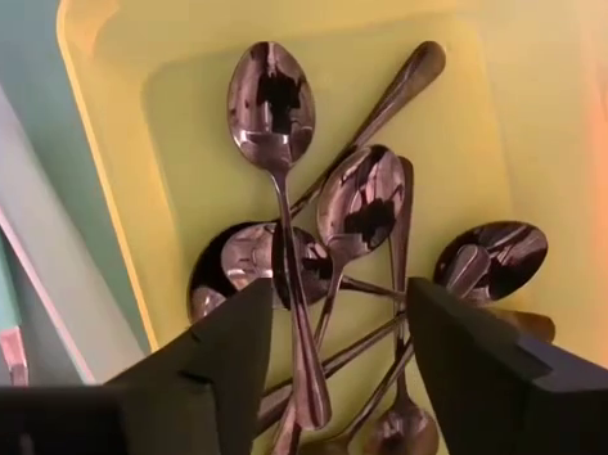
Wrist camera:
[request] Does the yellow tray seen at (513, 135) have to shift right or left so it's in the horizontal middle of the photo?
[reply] Left
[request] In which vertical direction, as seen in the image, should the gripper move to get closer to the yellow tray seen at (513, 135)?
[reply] Up
